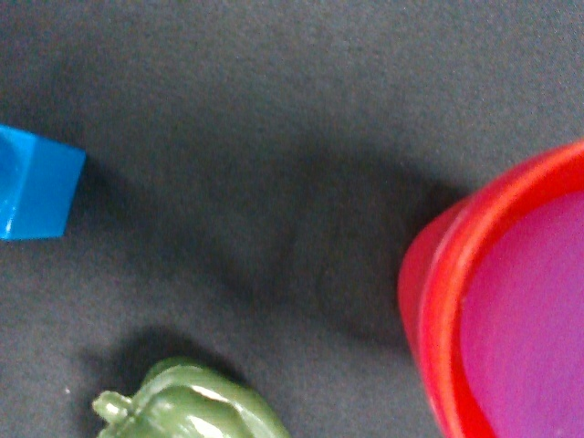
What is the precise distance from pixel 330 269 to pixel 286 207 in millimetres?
27

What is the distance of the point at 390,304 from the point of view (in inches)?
7.58

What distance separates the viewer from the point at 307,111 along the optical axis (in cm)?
19.4

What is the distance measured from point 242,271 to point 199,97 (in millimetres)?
63

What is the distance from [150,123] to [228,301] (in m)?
0.068

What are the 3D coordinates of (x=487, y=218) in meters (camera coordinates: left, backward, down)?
(-0.035, -0.101, 0.000)

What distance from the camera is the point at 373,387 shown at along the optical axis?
0.193 meters

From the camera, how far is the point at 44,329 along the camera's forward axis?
19.6cm

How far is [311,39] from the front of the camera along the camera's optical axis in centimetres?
19.4

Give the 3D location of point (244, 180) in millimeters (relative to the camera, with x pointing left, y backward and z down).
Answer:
(17, -194, -14)

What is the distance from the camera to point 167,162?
0.195 meters

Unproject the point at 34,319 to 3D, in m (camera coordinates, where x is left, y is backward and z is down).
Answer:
(0.091, -0.196, 0.035)

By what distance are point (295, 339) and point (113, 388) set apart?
0.215 ft

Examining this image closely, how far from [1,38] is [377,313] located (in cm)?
16.3

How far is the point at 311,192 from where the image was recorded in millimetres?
194

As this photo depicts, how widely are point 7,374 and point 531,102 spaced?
20.5cm

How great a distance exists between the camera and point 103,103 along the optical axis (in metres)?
0.195

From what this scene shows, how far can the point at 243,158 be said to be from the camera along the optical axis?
0.194 meters
